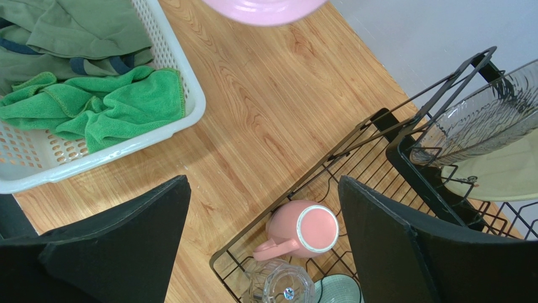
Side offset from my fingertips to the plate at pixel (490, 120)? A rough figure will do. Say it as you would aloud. Right twenty-one centimetres.
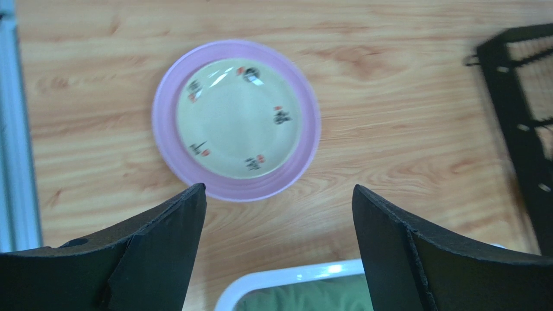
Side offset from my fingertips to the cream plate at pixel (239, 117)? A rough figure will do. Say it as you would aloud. Left five centimetres.
